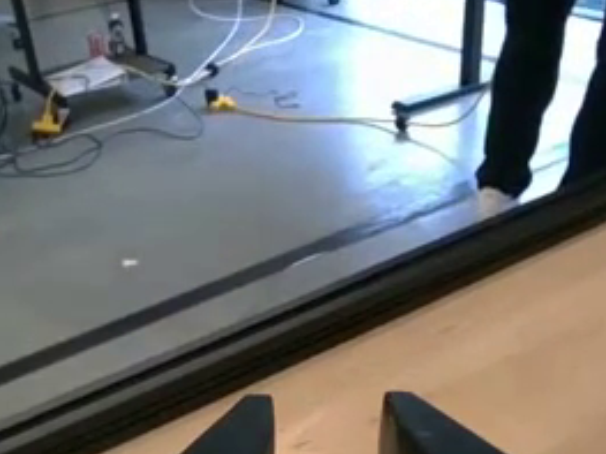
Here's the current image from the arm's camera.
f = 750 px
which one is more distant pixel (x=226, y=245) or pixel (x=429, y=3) pixel (x=429, y=3)
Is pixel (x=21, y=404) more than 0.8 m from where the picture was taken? Yes.
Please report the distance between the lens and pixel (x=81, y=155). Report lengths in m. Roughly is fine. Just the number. 2.7
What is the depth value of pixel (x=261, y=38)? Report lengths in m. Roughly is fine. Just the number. 3.9
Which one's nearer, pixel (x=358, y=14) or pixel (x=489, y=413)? pixel (x=489, y=413)
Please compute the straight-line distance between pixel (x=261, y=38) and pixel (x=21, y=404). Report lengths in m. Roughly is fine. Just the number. 2.7
